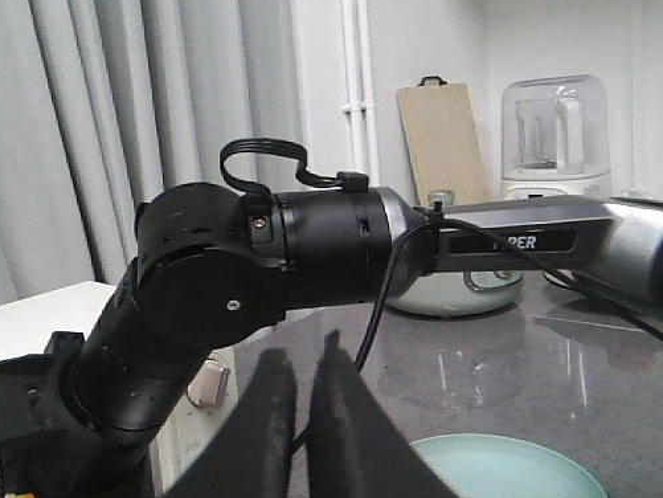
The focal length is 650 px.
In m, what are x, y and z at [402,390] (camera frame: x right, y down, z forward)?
(0.087, 0.172, 0.817)

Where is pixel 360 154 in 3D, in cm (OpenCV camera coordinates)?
(5.5, -17.7, 121.5)

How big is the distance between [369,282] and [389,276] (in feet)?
0.04

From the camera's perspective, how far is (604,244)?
1.074ft

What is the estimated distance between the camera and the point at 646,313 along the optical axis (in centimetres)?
33.4

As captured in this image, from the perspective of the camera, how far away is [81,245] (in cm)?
81.3

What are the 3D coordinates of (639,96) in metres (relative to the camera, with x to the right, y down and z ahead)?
(0.684, -0.341, 1.475)

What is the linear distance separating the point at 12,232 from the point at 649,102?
132.6 centimetres

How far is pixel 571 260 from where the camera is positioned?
325 mm

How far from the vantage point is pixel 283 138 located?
3.538 feet

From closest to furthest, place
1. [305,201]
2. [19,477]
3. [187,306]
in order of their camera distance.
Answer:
[187,306] → [305,201] → [19,477]

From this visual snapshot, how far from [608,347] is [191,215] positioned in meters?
0.76

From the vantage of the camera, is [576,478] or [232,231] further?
[576,478]

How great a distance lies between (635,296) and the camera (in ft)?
1.07

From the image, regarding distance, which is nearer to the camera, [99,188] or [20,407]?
[20,407]

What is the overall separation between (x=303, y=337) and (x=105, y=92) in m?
0.46

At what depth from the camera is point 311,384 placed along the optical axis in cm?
10.5

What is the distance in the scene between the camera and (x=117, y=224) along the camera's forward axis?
0.83 metres

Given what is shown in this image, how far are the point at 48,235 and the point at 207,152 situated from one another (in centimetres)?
28.0

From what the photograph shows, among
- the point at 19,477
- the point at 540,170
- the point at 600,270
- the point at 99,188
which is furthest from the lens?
the point at 540,170

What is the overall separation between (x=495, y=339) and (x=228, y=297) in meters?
0.74

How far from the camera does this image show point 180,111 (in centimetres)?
90.9
